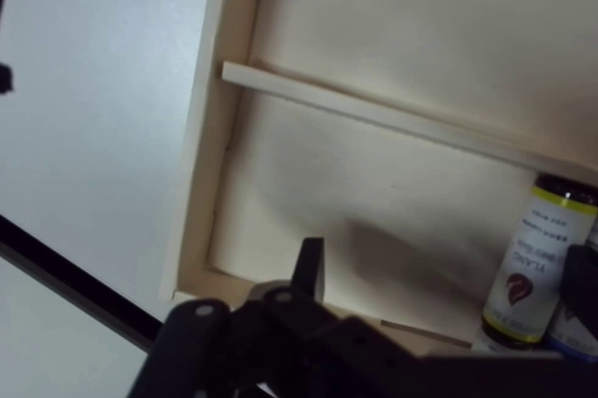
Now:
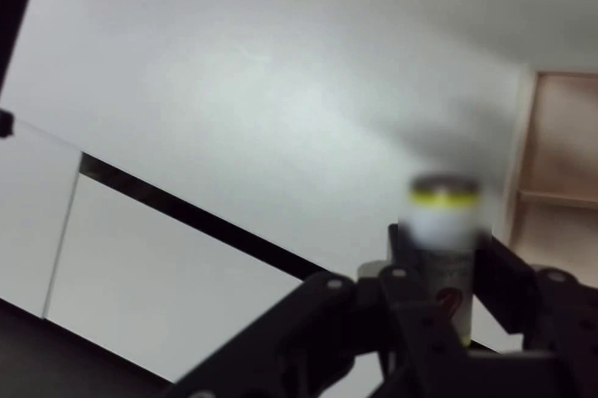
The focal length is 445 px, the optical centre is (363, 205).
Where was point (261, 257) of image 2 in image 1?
out of view
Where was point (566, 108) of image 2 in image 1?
out of view
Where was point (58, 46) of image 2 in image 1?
out of view
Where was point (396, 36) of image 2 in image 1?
out of view
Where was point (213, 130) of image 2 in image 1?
out of view
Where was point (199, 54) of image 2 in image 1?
out of view
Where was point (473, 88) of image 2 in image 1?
out of view
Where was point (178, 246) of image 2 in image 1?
out of view
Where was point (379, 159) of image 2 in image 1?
out of view
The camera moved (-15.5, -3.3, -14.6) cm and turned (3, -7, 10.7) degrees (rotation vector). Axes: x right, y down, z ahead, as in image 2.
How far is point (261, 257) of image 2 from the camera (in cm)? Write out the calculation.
Match in image 1: out of view, so can't triangulate
Depth by eye ≈ 37.9 cm
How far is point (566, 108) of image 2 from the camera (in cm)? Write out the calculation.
Match in image 1: out of view, so can't triangulate
Depth by eye ≈ 30.9 cm
